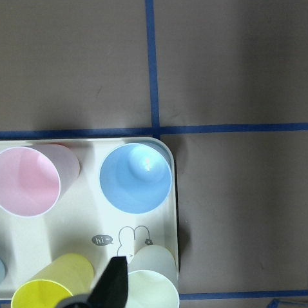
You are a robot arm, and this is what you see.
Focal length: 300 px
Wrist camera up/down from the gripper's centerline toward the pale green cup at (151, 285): down
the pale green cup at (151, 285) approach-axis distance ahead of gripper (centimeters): 23.7
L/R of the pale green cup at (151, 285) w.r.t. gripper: left
